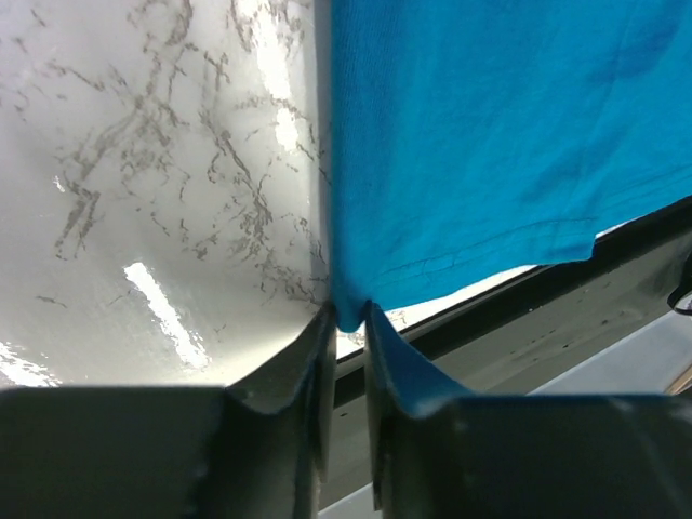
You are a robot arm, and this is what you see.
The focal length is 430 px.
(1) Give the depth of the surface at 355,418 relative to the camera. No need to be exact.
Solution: The camera's distance to the surface at 355,418 comes out to 21 cm.
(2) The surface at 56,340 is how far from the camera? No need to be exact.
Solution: From the viewpoint of this photo, the surface at 56,340 is 11 cm away.
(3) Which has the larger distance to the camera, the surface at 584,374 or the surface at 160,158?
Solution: Of the surface at 584,374 and the surface at 160,158, the more distant from the viewpoint is the surface at 584,374.
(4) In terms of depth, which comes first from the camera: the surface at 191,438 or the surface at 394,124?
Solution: Of the two, the surface at 191,438 and the surface at 394,124, the one nearest the camera is the surface at 191,438.
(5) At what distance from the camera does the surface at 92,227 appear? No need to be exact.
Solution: In camera coordinates, the surface at 92,227 has a depth of 9 cm.
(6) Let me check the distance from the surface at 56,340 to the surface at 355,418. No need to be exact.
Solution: A string stretched from the surface at 56,340 to the surface at 355,418 would measure 14 cm.
